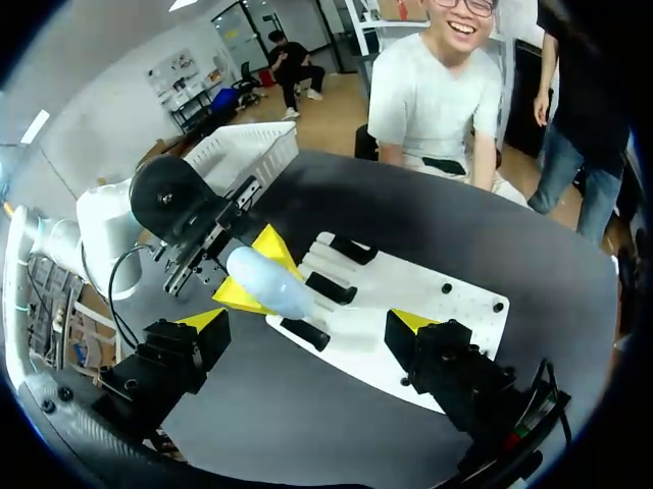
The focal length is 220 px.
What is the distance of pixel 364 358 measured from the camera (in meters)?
0.216

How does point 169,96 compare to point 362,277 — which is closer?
point 362,277

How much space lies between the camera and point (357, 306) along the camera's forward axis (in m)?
0.253

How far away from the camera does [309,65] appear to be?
7.119ft

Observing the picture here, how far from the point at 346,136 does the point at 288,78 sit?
1285 mm

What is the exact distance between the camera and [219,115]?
2241 mm

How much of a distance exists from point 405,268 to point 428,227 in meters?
0.078

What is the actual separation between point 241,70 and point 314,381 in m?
3.976

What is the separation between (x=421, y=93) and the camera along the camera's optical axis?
1.394 ft

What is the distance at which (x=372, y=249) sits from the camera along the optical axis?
10.39 inches

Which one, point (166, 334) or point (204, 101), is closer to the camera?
point (166, 334)

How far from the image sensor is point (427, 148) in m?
0.581

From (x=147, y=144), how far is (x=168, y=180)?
3866 mm

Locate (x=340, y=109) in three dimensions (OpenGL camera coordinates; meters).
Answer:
(0.278, 1.410, -2.061)

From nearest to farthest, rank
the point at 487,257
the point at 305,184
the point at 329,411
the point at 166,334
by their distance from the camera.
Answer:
the point at 166,334 < the point at 329,411 < the point at 487,257 < the point at 305,184

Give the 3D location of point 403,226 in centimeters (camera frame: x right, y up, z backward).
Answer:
(13.0, 1.7, -29.9)

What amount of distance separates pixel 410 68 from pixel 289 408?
2.363 feet

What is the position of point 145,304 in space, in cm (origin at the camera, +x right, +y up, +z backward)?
(-40.6, -15.9, -38.2)

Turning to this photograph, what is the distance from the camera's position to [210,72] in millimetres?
2859

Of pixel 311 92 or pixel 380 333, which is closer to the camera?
pixel 380 333

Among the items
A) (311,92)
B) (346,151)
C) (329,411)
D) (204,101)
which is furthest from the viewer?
(204,101)

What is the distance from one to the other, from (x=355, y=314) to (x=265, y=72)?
4.581 meters

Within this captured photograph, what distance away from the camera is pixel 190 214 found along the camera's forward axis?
0.562ft
